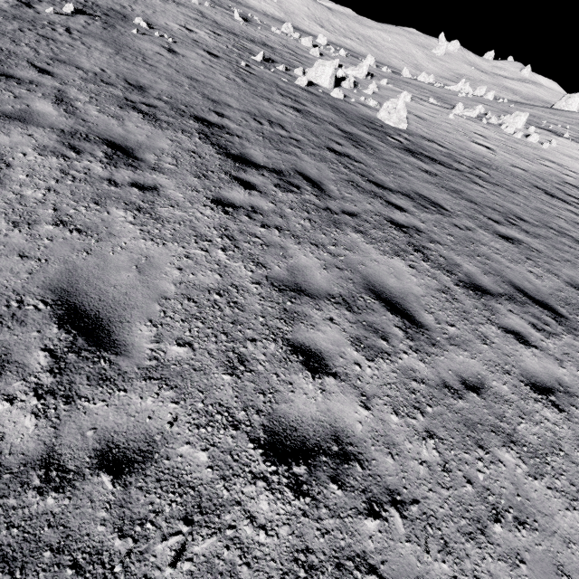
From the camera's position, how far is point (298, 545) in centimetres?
217

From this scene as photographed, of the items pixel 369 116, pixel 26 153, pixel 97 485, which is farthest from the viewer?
pixel 369 116

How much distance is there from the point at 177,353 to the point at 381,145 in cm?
1220

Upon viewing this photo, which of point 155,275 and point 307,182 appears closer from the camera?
point 155,275

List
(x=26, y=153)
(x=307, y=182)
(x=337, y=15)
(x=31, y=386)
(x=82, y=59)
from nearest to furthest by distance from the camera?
(x=31, y=386) < (x=26, y=153) < (x=307, y=182) < (x=82, y=59) < (x=337, y=15)

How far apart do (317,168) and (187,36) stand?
1467 cm

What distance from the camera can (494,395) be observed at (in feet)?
12.8

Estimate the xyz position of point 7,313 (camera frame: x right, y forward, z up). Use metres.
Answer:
(-2.64, 2.71, -0.22)

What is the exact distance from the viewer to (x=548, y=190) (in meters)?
14.8

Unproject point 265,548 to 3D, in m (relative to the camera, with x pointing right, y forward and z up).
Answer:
(-0.17, 2.10, -1.88)

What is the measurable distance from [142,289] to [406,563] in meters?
3.57

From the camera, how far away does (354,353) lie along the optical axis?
144 inches

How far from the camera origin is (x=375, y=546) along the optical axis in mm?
2311

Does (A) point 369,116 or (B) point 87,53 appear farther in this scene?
(A) point 369,116

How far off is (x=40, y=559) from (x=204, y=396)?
1352 mm

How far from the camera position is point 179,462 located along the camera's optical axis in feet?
7.55

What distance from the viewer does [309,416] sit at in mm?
2900

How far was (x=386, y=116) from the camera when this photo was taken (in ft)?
50.8

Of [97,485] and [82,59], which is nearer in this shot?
[97,485]

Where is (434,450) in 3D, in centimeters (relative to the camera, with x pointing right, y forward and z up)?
(154, 306, -170)

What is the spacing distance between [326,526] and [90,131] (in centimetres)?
716

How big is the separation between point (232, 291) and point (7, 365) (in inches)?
86.3

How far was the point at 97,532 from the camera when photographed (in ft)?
6.24
